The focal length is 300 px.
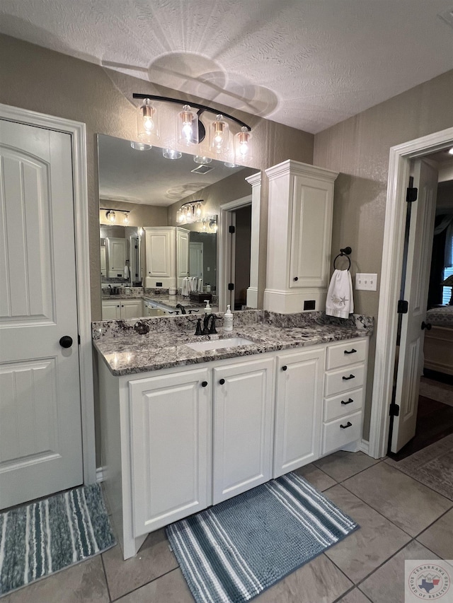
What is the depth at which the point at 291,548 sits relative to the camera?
146cm

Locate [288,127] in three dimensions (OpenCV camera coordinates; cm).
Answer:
(49, -138, 238)

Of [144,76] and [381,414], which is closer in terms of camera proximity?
[144,76]

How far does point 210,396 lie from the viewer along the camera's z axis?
60.6 inches

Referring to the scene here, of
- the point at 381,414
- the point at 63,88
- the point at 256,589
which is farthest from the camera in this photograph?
the point at 381,414

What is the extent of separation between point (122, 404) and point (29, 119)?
4.96 feet

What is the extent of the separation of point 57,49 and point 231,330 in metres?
1.87

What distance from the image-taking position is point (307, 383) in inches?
74.5

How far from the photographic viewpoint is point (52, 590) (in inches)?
49.5

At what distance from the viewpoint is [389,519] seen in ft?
5.39

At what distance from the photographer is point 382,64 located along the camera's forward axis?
1.68 meters

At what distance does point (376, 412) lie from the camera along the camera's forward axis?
7.09ft

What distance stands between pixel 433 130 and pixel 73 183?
2.13 metres

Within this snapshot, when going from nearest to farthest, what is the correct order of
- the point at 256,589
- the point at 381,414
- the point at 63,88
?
the point at 256,589
the point at 63,88
the point at 381,414

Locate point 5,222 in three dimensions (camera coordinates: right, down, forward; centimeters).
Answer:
(-114, -41, 154)

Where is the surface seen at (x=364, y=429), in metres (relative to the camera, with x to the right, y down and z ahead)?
(1.03, 0.96, 2.24)

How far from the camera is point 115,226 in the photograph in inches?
73.1

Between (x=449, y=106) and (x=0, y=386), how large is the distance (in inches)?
116

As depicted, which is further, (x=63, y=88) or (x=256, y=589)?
(x=63, y=88)

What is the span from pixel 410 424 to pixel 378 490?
2.41ft

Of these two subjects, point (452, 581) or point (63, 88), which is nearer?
point (452, 581)

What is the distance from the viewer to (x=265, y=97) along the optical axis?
2008 mm

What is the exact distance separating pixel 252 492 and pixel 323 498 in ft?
1.39
